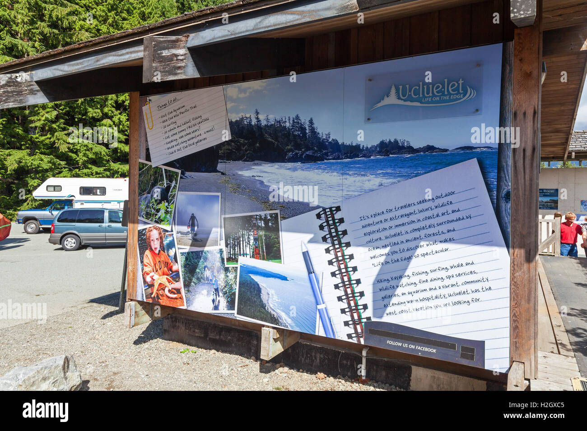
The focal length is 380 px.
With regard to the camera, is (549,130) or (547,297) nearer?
(547,297)

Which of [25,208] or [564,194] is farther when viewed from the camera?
[25,208]

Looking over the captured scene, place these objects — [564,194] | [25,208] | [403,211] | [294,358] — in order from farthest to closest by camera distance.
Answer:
1. [25,208]
2. [564,194]
3. [294,358]
4. [403,211]

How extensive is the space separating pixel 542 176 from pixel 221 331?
14914 millimetres

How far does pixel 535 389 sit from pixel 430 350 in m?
0.79

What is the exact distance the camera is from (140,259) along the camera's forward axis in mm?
5242

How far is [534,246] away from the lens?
9.70 feet

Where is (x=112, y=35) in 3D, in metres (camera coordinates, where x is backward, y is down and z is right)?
(-3.95, -1.87, -1.88)

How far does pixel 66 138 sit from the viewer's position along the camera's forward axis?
1049 inches

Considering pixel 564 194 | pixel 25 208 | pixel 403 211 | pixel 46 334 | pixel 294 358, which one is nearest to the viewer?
pixel 403 211

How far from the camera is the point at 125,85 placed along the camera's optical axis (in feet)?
17.2

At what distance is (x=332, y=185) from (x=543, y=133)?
23.5 ft

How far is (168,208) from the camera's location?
5.00 m

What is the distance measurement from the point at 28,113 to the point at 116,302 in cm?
2585

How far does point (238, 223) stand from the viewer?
14.5ft

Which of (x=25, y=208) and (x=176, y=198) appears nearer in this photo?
(x=176, y=198)

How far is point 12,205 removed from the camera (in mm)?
26375

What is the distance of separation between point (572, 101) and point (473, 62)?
3673 mm

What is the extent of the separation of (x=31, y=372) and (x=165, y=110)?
332cm

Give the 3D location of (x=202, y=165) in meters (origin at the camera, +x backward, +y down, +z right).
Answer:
(-4.70, -0.62, -1.12)

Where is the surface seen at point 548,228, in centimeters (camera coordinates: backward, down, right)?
(-1115, 39, 749)

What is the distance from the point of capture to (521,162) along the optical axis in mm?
2977

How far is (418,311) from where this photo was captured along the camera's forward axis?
340 centimetres
